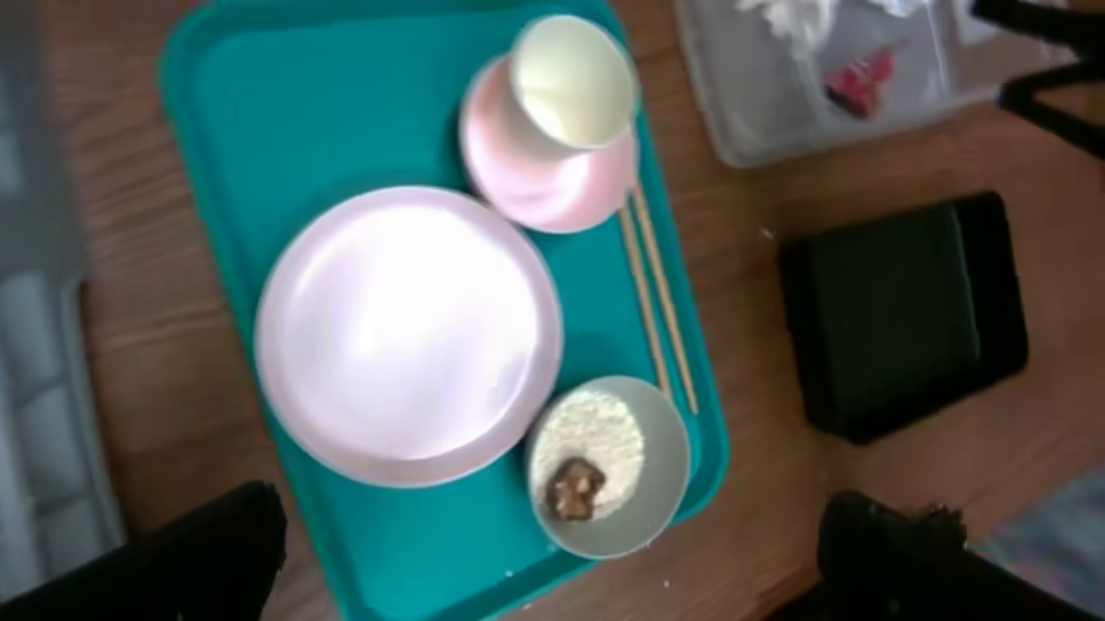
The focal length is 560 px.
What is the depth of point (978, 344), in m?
0.599
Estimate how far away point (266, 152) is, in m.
0.336
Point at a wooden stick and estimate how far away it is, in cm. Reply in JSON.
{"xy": [650, 233], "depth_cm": 43.5}
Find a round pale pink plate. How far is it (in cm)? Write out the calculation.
Position in the image: (408, 338)
Edge pixels: (281, 255), (532, 418)
Size in the image = √((532 − 281)² + (418 − 255)²) = 299 px
Physical size ≈ 18.4 cm
Distance = focal length × physical size ÷ size in the image = 560 × 18.4 ÷ 299 = 34.5 cm
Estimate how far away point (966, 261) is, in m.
0.594
